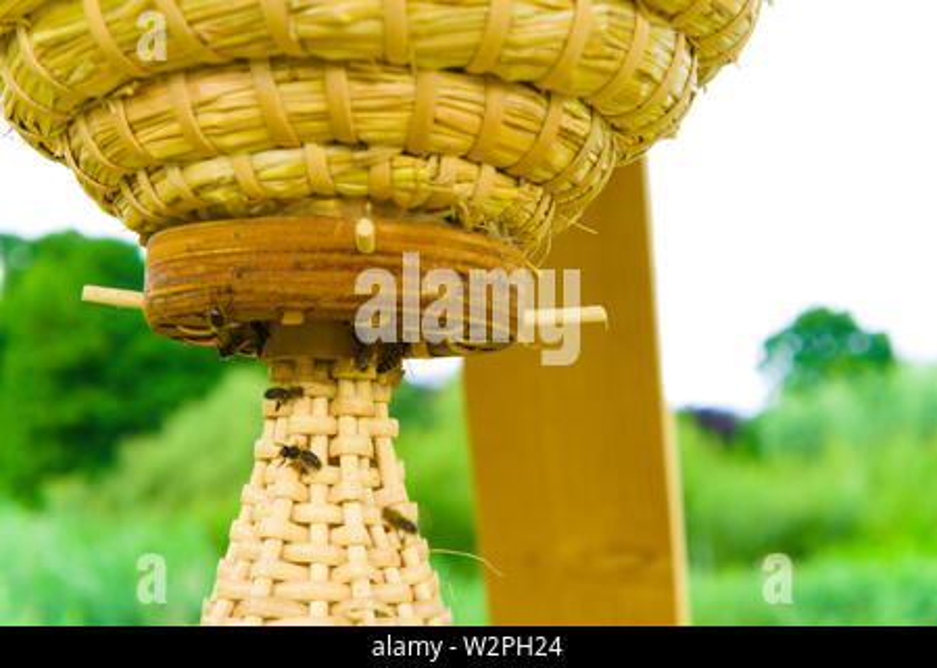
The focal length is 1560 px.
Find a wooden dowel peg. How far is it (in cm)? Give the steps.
Position in the image: (566, 316)
Edge pixels: (524, 318), (608, 316)
Size in pixels = √((608 - 524)² + (318 - 316)²) = 84 px
Real size ≈ 2.6 cm
Distance from the camera = focal length · real size / size in pixels = 1560 · 2.6 / 84 = 48.3 cm
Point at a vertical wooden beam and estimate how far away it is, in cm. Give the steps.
Position in the image: (583, 447)
Edge pixels: (570, 623), (620, 172)
Size in pixels = √((620 - 570)² + (623 - 172)²) = 454 px
Real size ≈ 25.8 cm
Distance from the camera = focal length · real size / size in pixels = 1560 · 25.8 / 454 = 88.7 cm
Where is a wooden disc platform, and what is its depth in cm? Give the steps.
Position in the image: (311, 276)
Edge pixels: (145, 289), (524, 264)
Size in pixels = √((524 - 145)² + (289 - 264)²) = 380 px
Real size ≈ 10.7 cm
Distance from the camera = focal length · real size / size in pixels = 1560 · 10.7 / 380 = 43.9 cm
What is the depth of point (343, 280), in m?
0.436
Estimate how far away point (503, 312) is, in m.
0.464
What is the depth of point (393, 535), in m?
0.459
